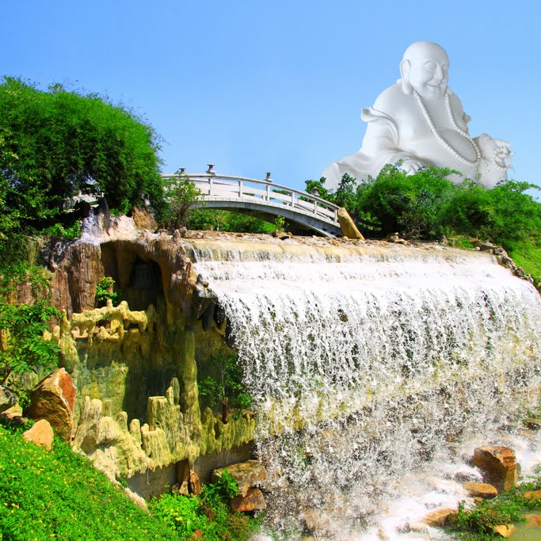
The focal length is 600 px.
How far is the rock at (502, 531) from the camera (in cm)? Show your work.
Edges: (492, 529), (514, 529)
Actual size ≈ 31.2 cm
Apparent size = 514 − 492 = 22 px
Depth = focal length × actual size ÷ apparent size = 600 × 31.2 ÷ 22 = 850.9 cm
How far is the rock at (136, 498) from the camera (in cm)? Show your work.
Edges: (124, 488), (148, 511)
Actual size ≈ 40.4 cm
Apparent size = √((148 − 124)² + (511 − 488)²) = 33 px
Depth = focal length × actual size ÷ apparent size = 600 × 40.4 ÷ 33 = 734.5 cm
